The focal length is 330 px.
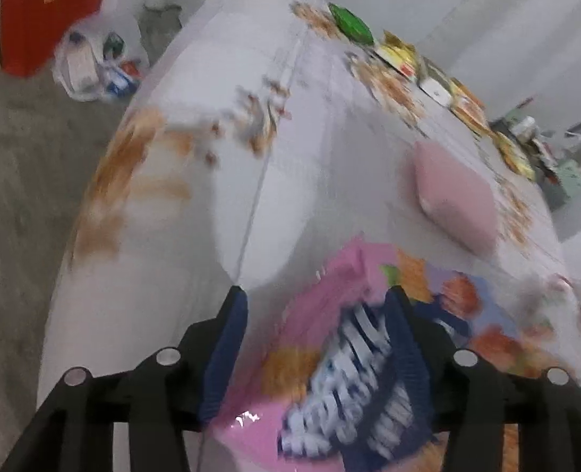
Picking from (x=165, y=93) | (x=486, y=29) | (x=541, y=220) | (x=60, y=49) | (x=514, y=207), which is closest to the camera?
(x=165, y=93)

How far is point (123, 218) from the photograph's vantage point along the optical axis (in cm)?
13.9

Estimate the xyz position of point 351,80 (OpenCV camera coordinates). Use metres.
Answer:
(0.062, -0.159, 0.306)

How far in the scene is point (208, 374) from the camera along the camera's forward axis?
2.97 inches

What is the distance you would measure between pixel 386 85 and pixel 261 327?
0.327 metres

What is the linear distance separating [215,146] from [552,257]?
1.782 feet

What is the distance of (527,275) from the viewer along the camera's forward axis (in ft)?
1.076

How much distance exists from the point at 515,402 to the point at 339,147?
0.683ft

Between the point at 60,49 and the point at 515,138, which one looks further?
the point at 515,138

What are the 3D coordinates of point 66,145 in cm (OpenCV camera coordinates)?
(-51.6, -19.5, 59.8)

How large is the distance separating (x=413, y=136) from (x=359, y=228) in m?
0.171

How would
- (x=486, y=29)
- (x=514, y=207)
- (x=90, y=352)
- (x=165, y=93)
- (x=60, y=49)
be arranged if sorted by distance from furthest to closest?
1. (x=486, y=29)
2. (x=60, y=49)
3. (x=514, y=207)
4. (x=165, y=93)
5. (x=90, y=352)

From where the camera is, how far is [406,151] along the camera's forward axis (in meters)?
0.292

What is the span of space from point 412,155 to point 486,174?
184 millimetres

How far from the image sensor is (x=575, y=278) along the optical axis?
1426 mm

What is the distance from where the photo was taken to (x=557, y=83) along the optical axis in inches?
36.52

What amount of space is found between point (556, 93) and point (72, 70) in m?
1.760

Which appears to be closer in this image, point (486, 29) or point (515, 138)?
point (486, 29)

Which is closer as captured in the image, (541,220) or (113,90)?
(541,220)

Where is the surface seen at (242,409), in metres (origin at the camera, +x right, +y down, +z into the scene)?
(-0.019, 0.066, 0.112)

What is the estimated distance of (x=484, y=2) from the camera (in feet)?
2.334

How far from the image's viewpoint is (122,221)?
0.451 feet

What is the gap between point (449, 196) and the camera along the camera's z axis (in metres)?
0.247
